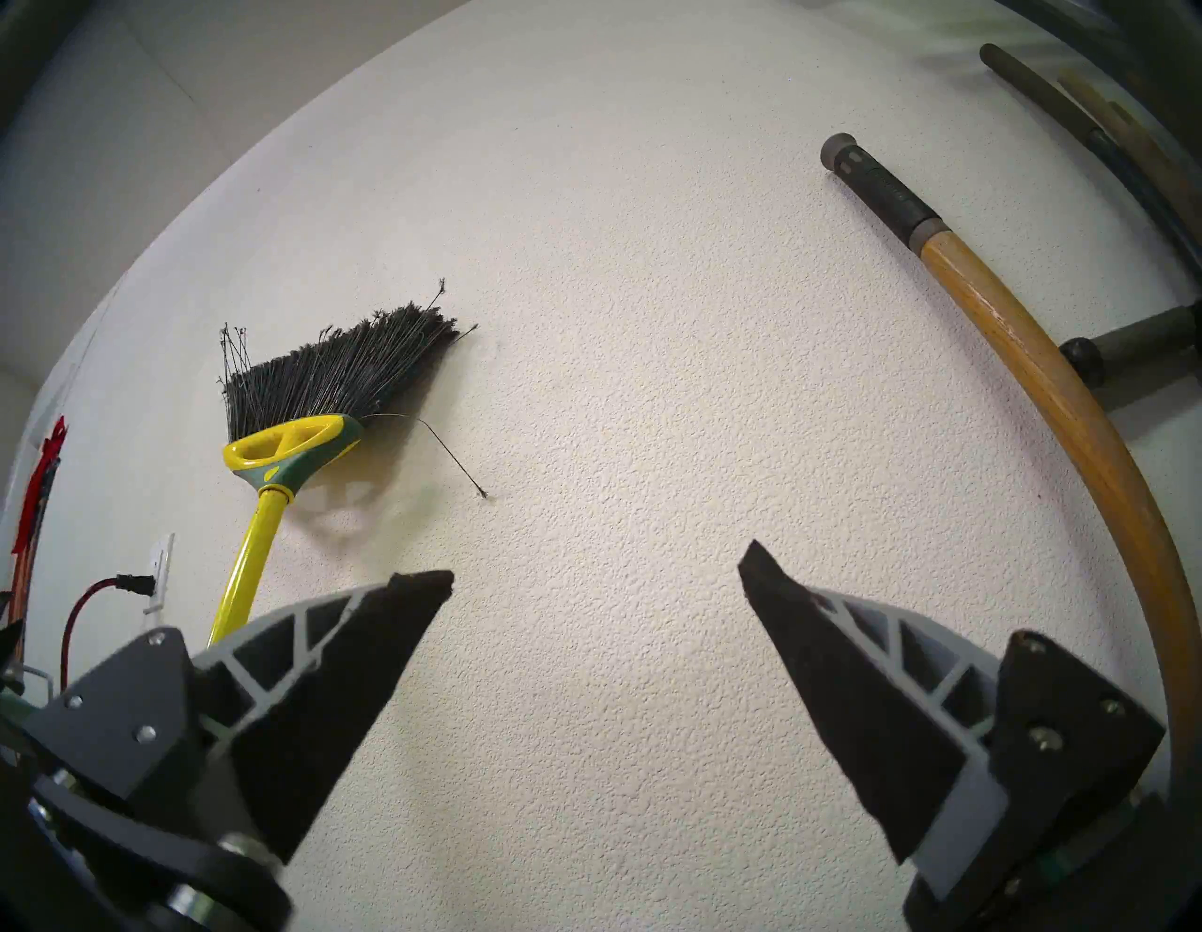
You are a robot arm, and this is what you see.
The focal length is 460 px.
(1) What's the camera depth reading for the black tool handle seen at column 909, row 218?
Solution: About 33.0 cm.
